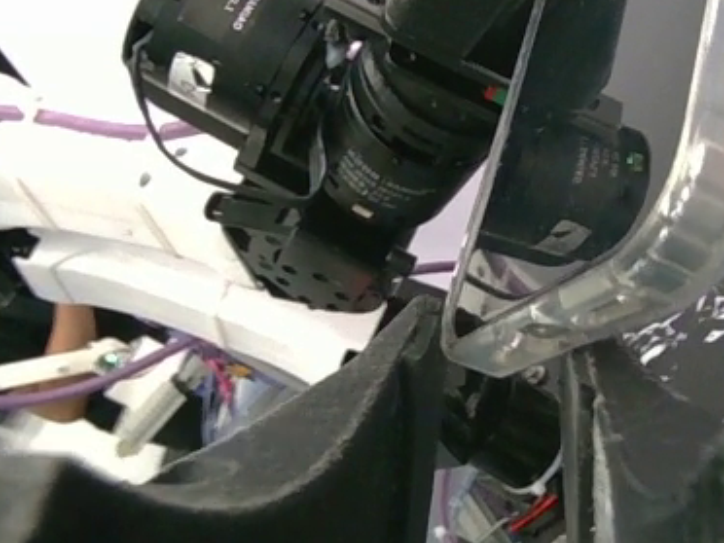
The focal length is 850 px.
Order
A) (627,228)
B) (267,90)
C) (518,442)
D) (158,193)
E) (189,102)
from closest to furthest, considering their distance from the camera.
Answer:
(627,228) < (267,90) < (189,102) < (158,193) < (518,442)

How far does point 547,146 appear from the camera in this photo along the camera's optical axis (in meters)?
0.125

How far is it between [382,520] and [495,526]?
47.4cm

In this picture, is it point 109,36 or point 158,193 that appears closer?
point 158,193

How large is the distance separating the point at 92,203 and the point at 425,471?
0.342m

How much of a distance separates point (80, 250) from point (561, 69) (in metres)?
0.405

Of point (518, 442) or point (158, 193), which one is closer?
point (158, 193)

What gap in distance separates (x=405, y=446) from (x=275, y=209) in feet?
0.793

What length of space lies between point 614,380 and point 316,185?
0.227 meters

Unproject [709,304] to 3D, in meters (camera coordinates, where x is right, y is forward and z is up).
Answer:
(0.203, 0.470, -0.021)

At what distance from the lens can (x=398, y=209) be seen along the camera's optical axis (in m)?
0.304

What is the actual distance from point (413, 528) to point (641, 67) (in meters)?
0.066

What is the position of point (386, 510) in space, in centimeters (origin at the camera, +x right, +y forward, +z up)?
(0.3, 9.5, -2.6)

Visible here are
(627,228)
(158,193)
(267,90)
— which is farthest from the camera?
(158,193)

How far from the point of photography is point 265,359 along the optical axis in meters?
0.486

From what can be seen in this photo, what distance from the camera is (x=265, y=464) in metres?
0.079

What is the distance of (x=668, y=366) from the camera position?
474mm

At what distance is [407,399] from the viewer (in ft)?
0.357

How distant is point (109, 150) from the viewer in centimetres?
41.5

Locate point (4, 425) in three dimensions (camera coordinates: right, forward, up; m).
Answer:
(-0.965, 2.636, -0.421)

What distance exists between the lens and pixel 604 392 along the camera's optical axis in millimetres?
95

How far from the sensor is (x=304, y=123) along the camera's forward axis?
0.307 meters

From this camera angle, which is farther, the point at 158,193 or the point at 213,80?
the point at 158,193
